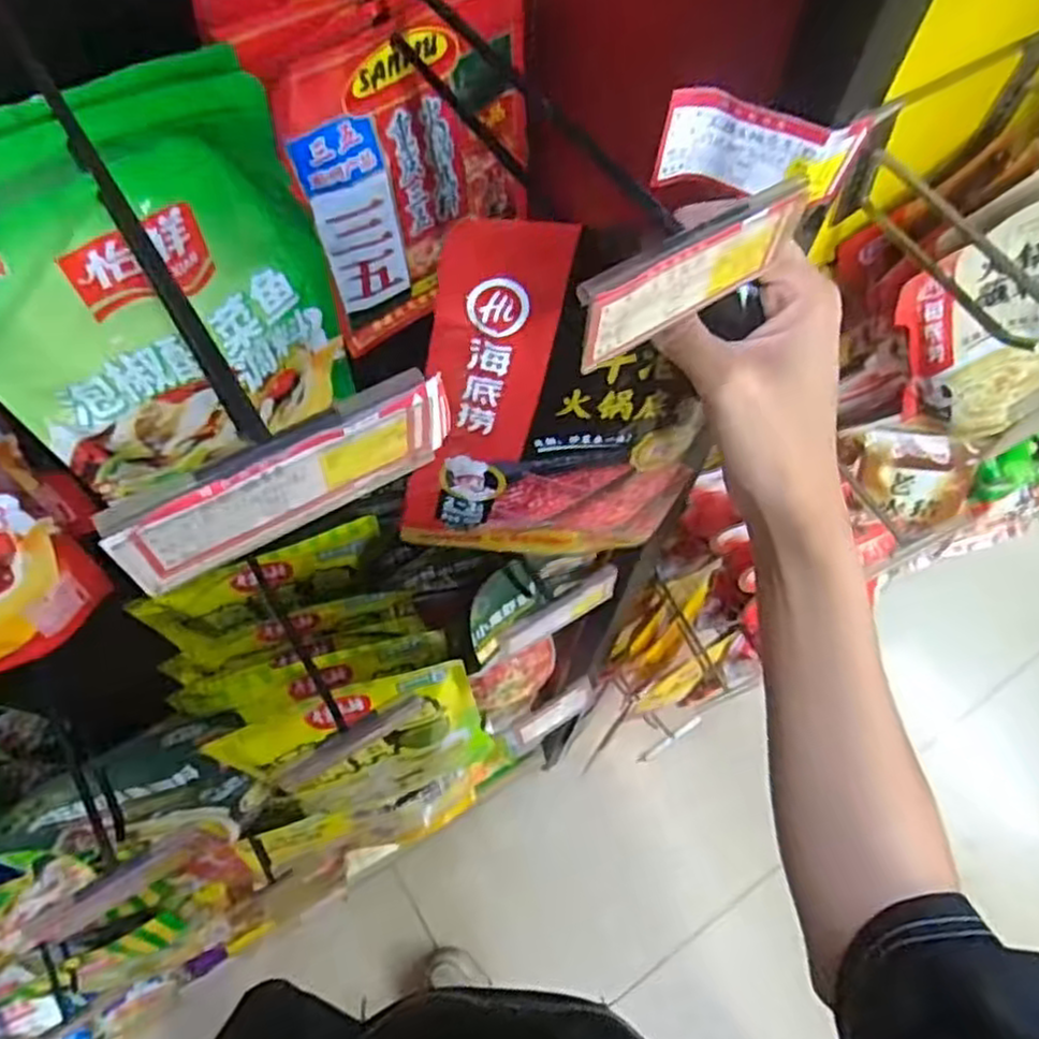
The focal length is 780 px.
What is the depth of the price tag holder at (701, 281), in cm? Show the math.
Opposite edges: (585, 327), (807, 203)
Physical span: about 9.4 cm
Span in the image = sqrt((807 - 585)^2 + (327 - 203)^2) = 254 px
Depth = focal length * physical span / span in the image = 780 * 9.4 / 254 = 28.9 cm
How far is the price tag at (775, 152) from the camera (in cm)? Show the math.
Opposite edges: (662, 134), (856, 155)
Physical span: about 7.9 cm
Span in the image = sqrt((856 - 662)^2 + (155 - 134)^2) = 195 px
Depth = focal length * physical span / span in the image = 780 * 7.9 / 195 = 31.6 cm
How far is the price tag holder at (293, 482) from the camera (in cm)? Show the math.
Opposite edges: (111, 559), (447, 405)
Physical span: about 11.4 cm
Span in the image = sqrt((447 - 111)^2 + (559 - 405)^2) = 370 px
Depth = focal length * physical span / span in the image = 780 * 11.4 / 370 = 24.0 cm
